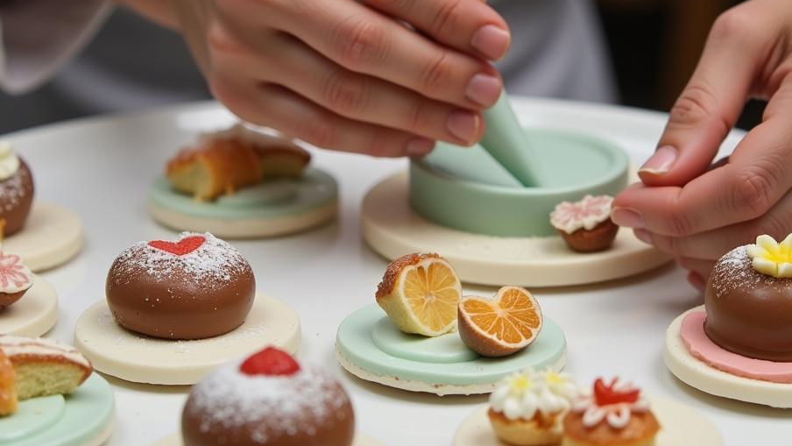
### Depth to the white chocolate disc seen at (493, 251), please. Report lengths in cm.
About 79.4 cm

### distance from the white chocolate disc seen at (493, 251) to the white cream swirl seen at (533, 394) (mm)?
About 167 mm

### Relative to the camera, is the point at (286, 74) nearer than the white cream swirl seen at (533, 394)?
No

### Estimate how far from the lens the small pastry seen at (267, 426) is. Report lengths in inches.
About 23.7 in

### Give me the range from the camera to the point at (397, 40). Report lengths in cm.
About 78.5 cm

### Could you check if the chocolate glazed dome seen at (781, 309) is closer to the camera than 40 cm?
No

